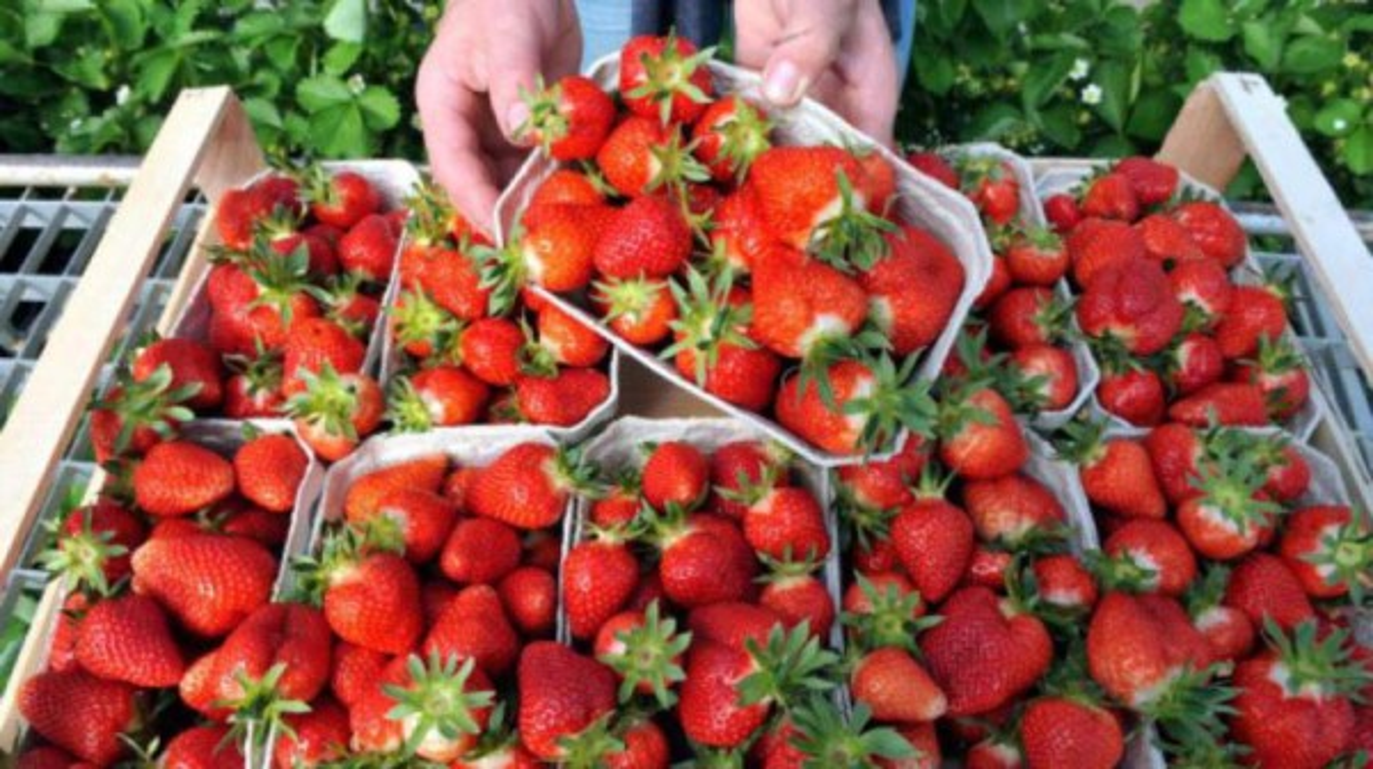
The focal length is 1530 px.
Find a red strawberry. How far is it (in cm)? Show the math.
Location: (204, 580)
Opposite edges: (133, 573), (271, 584)
Size in pixels = √((271 − 133)² + (584 − 573)²) = 138 px
Actual size ≈ 4.7 cm
Distance from the camera = focal length × actual size ÷ size in pixels = 1530 × 4.7 ÷ 138 = 52.1 cm
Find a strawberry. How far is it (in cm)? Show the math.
Location: (747, 685)
Opposite edges: (680, 719), (818, 646)
Size in pixels = √((818 − 680)² + (719 − 646)²) = 156 px
Actual size ≈ 4.8 cm
Distance from the camera = focal length × actual size ÷ size in pixels = 1530 × 4.8 ÷ 156 = 47.1 cm
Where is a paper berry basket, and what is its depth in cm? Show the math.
Location: (790, 129)
Opposite edges: (497, 202), (987, 262)
Size in pixels = √((987 − 497)² + (262 − 202)²) = 494 px
Actual size ≈ 16.4 cm
Distance from the camera = focal length × actual size ÷ size in pixels = 1530 × 16.4 ÷ 494 = 50.8 cm
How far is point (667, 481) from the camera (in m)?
0.535
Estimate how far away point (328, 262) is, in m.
0.631
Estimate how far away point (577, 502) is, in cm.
54.4
